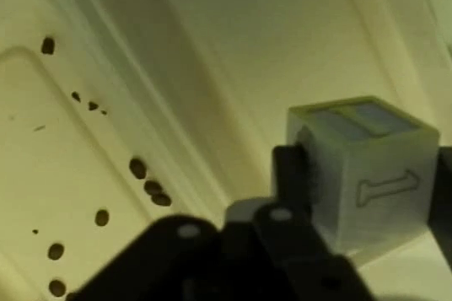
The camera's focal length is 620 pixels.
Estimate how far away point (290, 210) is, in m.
0.129
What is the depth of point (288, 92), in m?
0.336
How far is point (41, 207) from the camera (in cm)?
34.2
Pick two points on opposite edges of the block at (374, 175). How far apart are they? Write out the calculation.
True span ≈ 4.5 cm
Endpoints: (351, 99), (397, 248)
Span in pixels = √((397 - 351)² + (248 - 99)²) = 156 px
